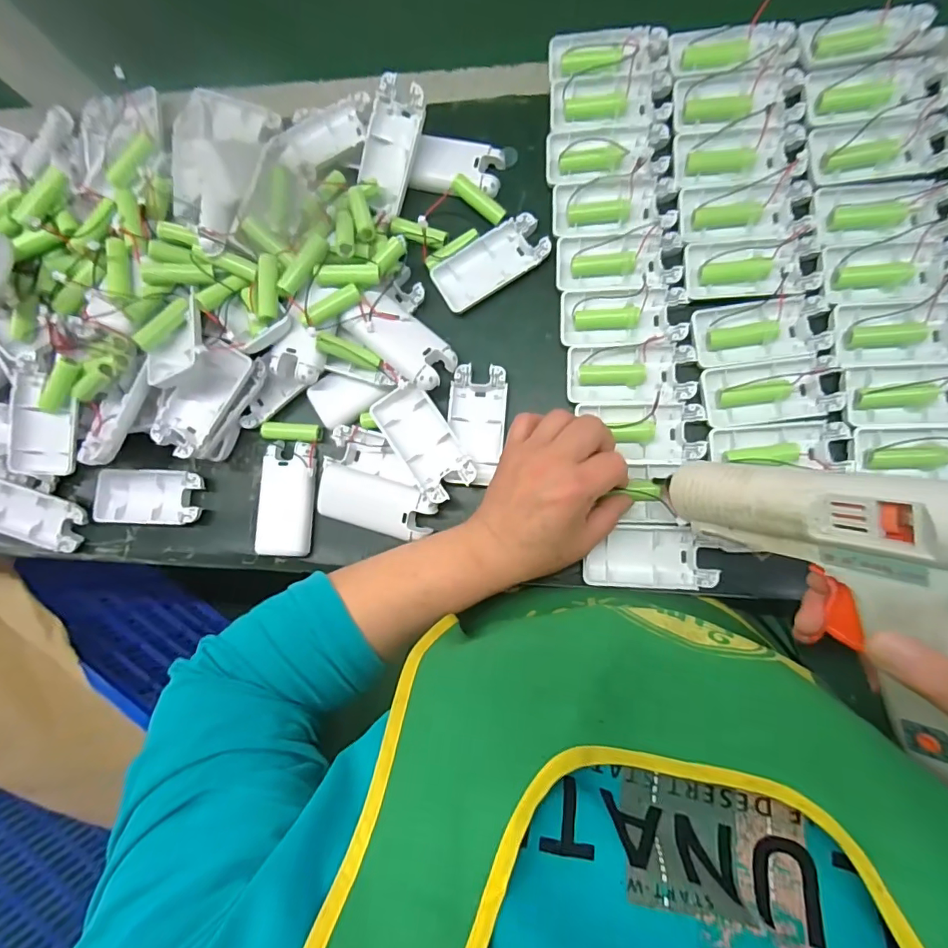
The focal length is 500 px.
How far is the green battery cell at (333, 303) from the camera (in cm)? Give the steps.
Edges: (306, 321), (360, 290)
Actual size ≈ 4.6 cm
Size in pixels = √((360 - 306)² + (321 - 290)²) = 62 px
Distance = focal length × actual size / size in pixels = 500 × 4.6 / 62 = 37.1 cm
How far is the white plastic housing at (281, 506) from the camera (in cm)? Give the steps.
Edges: (295, 443), (285, 557)
Actual size ≈ 9.3 cm
Size in pixels = √((295 - 285)² + (557 - 443)²) = 114 px
Distance = focal length × actual size / size in pixels = 500 × 9.3 / 114 = 40.8 cm
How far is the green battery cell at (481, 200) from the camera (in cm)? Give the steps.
Edges: (451, 180), (503, 220)
Actual size ≈ 5.4 cm
Size in pixels = √((503 - 451)² + (220 - 180)²) = 66 px
Distance = focal length × actual size / size in pixels = 500 × 5.4 / 66 = 40.9 cm
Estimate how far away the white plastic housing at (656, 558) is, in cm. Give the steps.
Edges: (598, 545), (750, 553)
Actual size ≈ 11.3 cm
Size in pixels = √((750 - 598)² + (553 - 545)²) = 152 px
Distance = focal length × actual size / size in pixels = 500 × 11.3 / 152 = 37.2 cm
